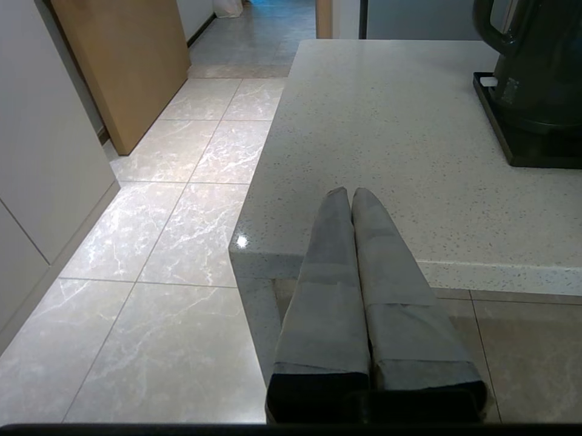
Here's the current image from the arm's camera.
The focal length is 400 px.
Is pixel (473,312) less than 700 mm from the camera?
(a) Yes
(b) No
(b)
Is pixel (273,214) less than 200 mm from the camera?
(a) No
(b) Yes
(a)
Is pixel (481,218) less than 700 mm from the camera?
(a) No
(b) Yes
(b)
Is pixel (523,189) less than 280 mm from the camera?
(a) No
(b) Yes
(a)
